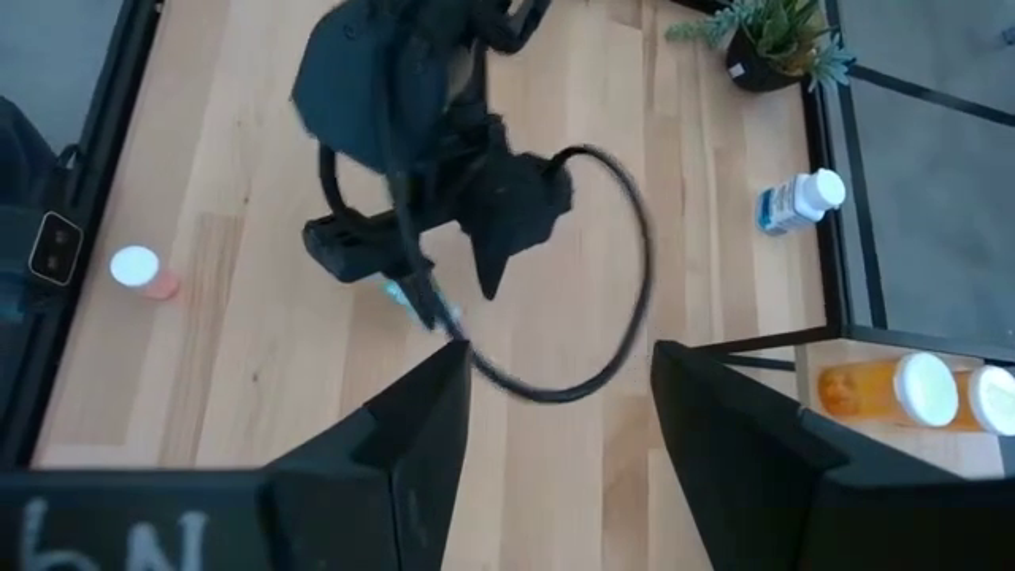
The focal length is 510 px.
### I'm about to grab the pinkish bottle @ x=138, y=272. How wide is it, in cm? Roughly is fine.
3cm

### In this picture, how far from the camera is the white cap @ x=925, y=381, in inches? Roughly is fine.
It's about 13in away.

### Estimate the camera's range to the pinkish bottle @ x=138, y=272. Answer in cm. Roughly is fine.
It's 33cm away.

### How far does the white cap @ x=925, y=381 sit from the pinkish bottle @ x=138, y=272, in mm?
Around 511mm, point to point.

